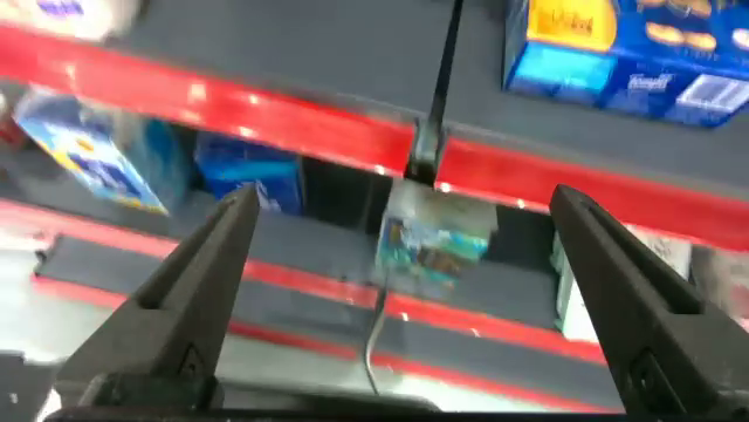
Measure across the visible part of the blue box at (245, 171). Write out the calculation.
Real size ≈ 15.6 cm
Edges: (196, 161), (300, 184)
Size in the image = √((300 − 196)² + (184 − 161)²) = 107 px
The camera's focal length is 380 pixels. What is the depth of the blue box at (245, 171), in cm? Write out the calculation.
Depth = focal length × real size ÷ size in the image = 380 × 15.6 ÷ 107 = 55.4 cm
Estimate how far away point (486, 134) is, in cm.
26.5
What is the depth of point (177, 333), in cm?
7.4
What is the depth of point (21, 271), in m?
1.078
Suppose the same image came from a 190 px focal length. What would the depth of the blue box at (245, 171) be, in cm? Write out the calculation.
Depth = focal length × real size ÷ size in the image = 190 × 15.6 ÷ 107 = 27.7 cm
